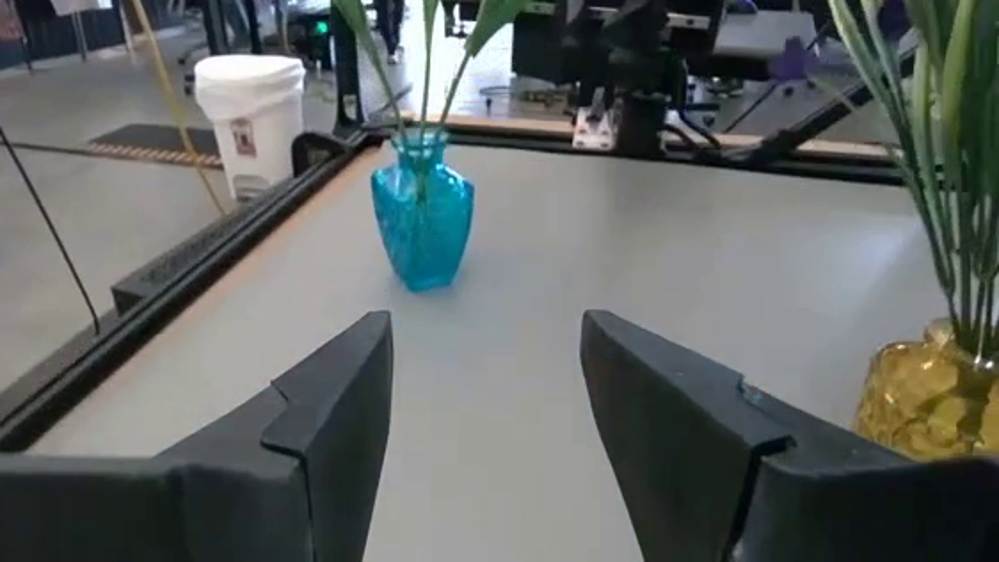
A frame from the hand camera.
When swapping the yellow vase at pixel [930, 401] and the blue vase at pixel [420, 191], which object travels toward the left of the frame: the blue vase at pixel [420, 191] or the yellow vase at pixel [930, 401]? the yellow vase
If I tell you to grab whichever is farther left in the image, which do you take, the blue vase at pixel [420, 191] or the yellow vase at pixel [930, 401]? the blue vase
